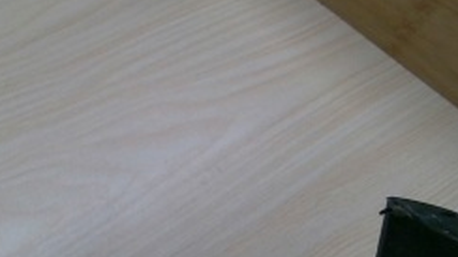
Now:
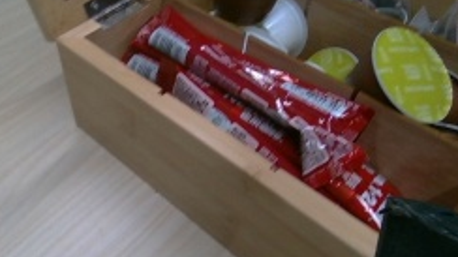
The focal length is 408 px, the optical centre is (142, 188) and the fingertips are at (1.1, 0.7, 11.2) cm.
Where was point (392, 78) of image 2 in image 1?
out of view
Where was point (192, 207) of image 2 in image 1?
[366, 10]
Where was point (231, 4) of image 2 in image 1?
out of view
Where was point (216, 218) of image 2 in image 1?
[400, 11]
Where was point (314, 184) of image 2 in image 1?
out of view
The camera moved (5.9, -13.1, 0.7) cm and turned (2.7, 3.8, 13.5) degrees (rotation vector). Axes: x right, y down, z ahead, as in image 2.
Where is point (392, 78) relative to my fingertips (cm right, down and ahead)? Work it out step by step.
In image 1: out of view, so can't triangulate
Depth by eye ~ 19.5 cm
Right of the camera ~ 12.1 cm
Down from the camera ~ -5.3 cm
From the fingertips = (right, down, depth) - fingertips = (12.1, -5.3, 19.5) - (1.1, 0.7, 11.2) = (11.0, -6.0, 8.3) cm
Is that point where the fingertips would close? no
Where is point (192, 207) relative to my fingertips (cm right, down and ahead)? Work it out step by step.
In image 1: (366, 10)
Lens distortion: small
With the camera's turn undone = (366, 10) rotated by (-2.7, -3.8, -13.5) degrees = (285, -4)
Shift in y = -4 - 207 = -211 px
Pixels from centre = -4 - 188 = -192 px
Depth = (focal length * move down - pixels from centre * move ahead) / shift = (408 * (-13.1) - (-192) * 0.7) / (-211) = (-5344.8 - (-134.4)) / (-211) = -5210.4 / (-211) = 24.7 cm
Right of the camera = (x - centre x) * depth / focal length = (192 - 142) * 24.7 / 408 = 3.0 cm
Down from the camera = (y - centre y) * depth / focal length = (207 - 188) * 24.7 / 408 = 1.2 cm
From the fingertips = (right, down, depth) - fingertips = (3.0, 1.2, 24.7) - (1.1, 0.7, 11.2) = (1.9, 0.5, 13.5) cm
Is that point where the fingertips would close? no
